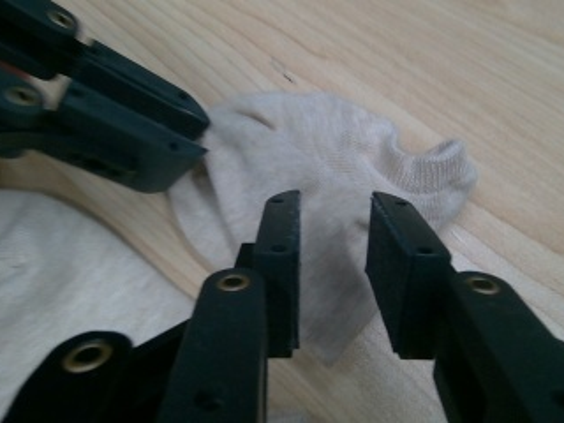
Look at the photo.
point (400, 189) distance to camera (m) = 0.12
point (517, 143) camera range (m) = 0.15
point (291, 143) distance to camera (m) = 0.12
